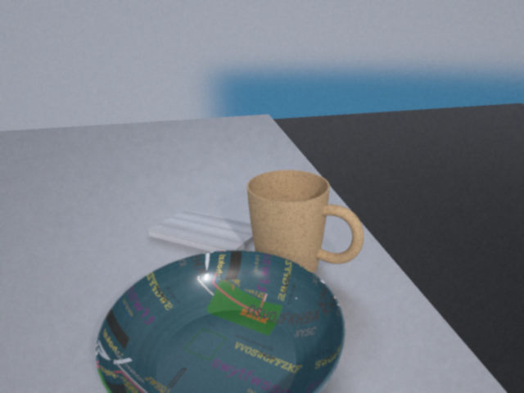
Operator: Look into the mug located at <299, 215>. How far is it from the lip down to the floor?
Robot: 8.0 centimetres
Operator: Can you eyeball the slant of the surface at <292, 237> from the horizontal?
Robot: 85°
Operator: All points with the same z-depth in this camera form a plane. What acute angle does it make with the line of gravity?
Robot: 25°
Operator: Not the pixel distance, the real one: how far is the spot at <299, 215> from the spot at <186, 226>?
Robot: 16.7 centimetres
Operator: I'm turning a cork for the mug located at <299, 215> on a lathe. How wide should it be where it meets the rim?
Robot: 7.1 centimetres
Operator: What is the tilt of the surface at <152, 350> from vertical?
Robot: 52°
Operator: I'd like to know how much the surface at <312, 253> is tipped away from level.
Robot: 85°
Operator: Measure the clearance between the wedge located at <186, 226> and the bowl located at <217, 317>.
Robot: 5.5 centimetres
